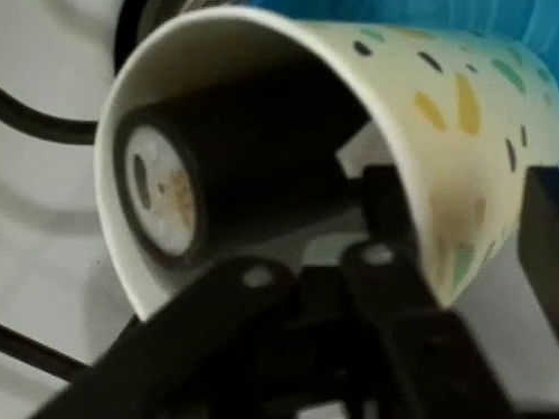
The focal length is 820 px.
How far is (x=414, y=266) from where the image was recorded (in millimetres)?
125

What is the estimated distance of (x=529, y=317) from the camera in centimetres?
35.7

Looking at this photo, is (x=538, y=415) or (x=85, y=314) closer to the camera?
(x=538, y=415)

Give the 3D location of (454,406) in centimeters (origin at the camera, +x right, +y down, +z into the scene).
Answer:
(1.8, 2.1, 8.8)

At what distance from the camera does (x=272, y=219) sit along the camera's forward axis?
6.99 inches

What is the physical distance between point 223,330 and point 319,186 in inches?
3.04

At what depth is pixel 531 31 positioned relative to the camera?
21.8cm

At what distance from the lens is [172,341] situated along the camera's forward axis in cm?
10.7

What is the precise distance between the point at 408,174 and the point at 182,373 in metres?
0.064

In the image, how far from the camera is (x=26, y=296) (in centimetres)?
28.4

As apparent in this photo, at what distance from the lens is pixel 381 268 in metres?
0.124

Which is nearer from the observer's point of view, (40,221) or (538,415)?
(538,415)

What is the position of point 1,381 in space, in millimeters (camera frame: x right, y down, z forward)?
(-94, 58, 289)

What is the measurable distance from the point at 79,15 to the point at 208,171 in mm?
112

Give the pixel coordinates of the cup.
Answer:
[476, 116]

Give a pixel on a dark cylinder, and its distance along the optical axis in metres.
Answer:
[263,155], 0.175 metres

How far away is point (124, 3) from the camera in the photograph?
260mm

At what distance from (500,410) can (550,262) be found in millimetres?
70

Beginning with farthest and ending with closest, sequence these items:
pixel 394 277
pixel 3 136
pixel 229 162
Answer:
1. pixel 3 136
2. pixel 229 162
3. pixel 394 277
